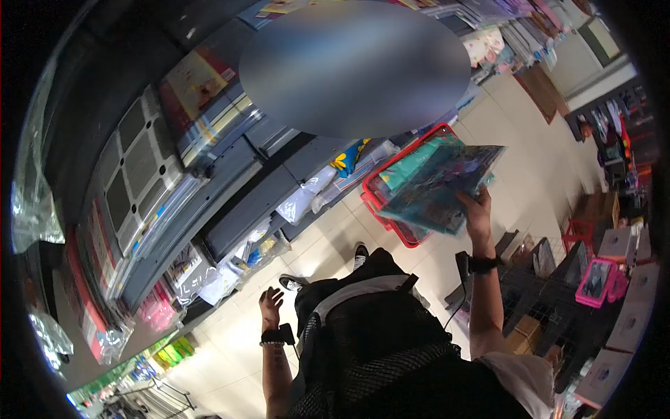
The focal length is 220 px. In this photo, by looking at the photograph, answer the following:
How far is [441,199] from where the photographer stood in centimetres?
49.2

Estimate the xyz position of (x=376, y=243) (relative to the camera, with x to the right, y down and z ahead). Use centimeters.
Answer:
(25.5, 22.1, 143.5)

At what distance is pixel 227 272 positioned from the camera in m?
0.971

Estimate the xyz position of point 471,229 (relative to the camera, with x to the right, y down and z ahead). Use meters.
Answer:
(0.295, 0.042, 0.414)

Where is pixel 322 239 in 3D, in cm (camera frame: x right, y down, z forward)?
(-11.6, 20.2, 148.5)

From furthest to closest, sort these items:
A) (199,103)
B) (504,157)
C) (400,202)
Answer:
(504,157), (400,202), (199,103)

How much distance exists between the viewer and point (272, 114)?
33.9 centimetres

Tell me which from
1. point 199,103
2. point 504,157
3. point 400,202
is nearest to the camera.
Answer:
point 199,103

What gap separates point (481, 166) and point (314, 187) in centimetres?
66.4

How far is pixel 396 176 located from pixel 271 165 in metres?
0.433

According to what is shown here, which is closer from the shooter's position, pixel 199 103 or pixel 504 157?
pixel 199 103

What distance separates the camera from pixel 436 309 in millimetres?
1222

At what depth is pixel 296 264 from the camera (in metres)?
1.486

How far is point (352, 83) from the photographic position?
0.335 meters

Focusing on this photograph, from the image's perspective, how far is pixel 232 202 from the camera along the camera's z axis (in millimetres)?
645

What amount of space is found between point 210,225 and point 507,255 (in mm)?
1733

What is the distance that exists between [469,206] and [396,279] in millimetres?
263

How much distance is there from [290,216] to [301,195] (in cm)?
10.5

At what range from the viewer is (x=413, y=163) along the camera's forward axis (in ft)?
2.455

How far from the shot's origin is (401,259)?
137.8 cm

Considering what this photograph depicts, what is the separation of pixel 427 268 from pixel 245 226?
128.3 centimetres
